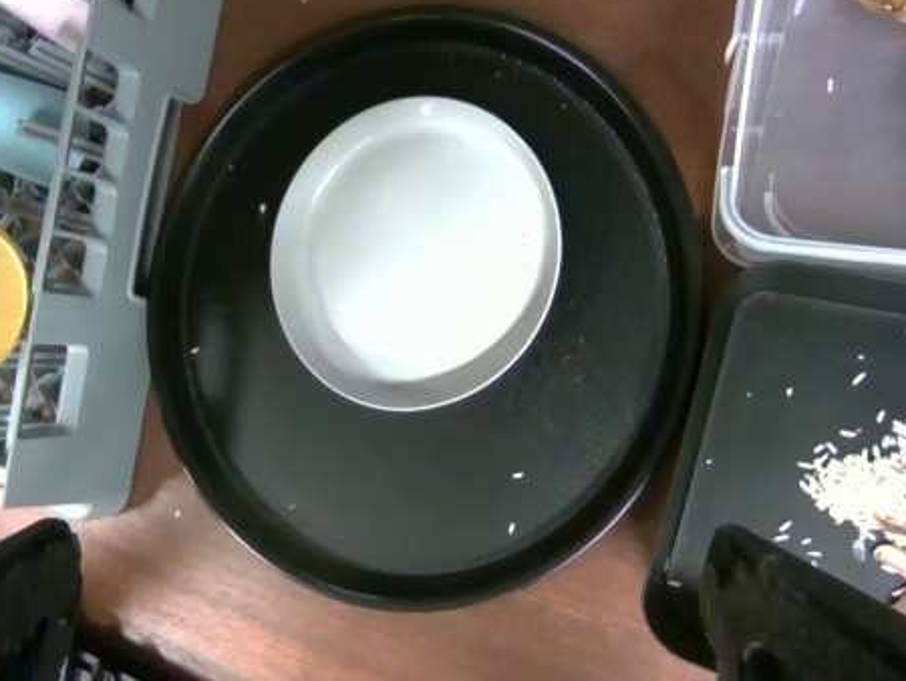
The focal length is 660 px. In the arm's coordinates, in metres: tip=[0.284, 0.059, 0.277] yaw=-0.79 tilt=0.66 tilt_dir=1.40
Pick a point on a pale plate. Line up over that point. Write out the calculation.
Pale plate: pixel (417, 236)
Going straight down, the gripper lands at: (604, 426)
Offset right in the picture ≈ -0.108 m
Offset up in the picture ≈ 0.113 m
Picture right, in the arm's axes = (cos(yaw), sin(yaw)) = (cos(-0.79), sin(-0.79)) = (0.704, -0.710)
Picture up, in the arm's axes = (-sin(yaw), cos(yaw)) = (0.710, 0.704)
Move = offset right × picture right + offset up × picture up = -0.108 × (0.704, -0.710) + 0.113 × (0.710, 0.704) = (0.004, 0.156) m
Goal = tip + move = (0.284, 0.059) + (0.004, 0.156) = (0.288, 0.215) m
Length of the move = √(0.004² + 0.156²) = 0.156 m
Already lined up (within 0.02 m)? 0.156 ≥ 0.02, so no
